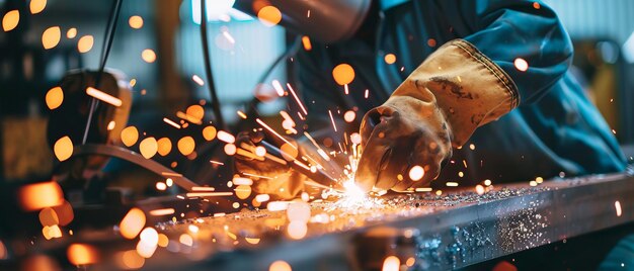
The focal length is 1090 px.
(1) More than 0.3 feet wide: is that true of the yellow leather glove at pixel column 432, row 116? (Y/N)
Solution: Y
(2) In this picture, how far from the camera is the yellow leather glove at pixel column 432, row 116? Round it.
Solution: As far as I can tell, the yellow leather glove at pixel column 432, row 116 is 5 feet from the camera.
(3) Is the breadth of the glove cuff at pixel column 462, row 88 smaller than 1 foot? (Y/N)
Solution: Y
